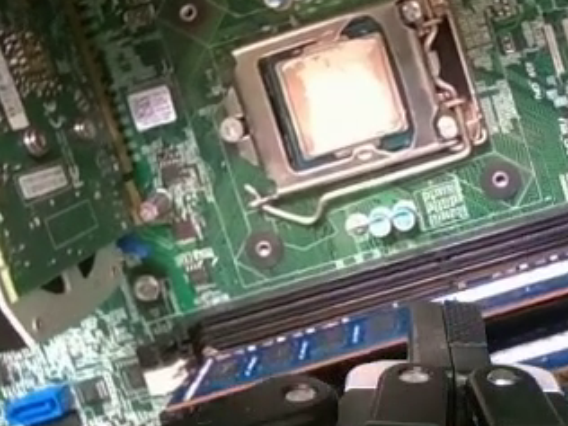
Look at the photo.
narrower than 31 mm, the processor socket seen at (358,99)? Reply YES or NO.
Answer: NO
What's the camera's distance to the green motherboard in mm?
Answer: about 207 mm
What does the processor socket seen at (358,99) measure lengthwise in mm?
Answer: about 72 mm
